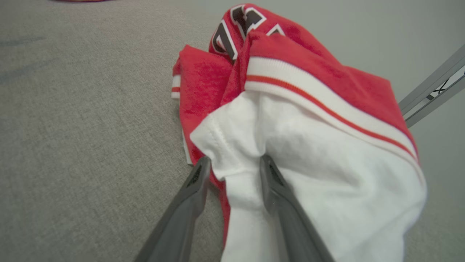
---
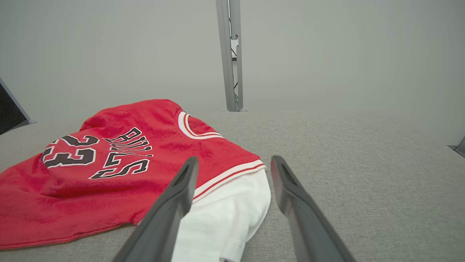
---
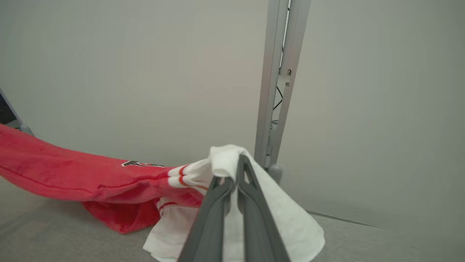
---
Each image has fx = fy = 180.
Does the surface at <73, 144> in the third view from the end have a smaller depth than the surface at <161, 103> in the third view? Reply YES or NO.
YES

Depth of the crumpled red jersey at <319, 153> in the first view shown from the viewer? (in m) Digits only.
0.078

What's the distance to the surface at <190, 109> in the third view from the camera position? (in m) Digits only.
0.468

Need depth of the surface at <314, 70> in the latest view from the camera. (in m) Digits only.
0.357

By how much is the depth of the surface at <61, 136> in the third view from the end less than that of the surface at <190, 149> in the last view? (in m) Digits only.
0.418

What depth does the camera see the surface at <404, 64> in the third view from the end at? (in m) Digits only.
0.402

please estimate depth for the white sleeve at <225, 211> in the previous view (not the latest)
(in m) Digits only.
0.181

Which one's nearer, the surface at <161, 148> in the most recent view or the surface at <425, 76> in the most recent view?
surface at <425, 76> in the most recent view

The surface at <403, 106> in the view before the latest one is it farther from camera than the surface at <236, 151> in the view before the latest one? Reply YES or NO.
YES

